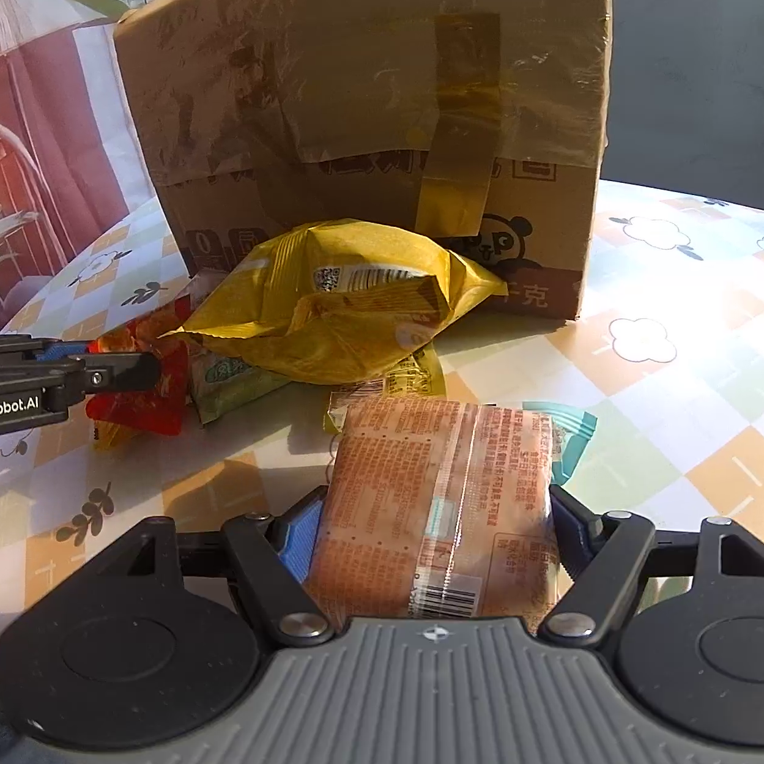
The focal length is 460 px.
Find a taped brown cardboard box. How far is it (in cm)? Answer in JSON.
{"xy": [284, 103], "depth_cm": 19.0}
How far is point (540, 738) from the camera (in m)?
0.037
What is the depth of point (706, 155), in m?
1.155
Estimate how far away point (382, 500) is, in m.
0.117
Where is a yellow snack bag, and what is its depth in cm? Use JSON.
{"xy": [332, 301], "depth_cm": 16.4}
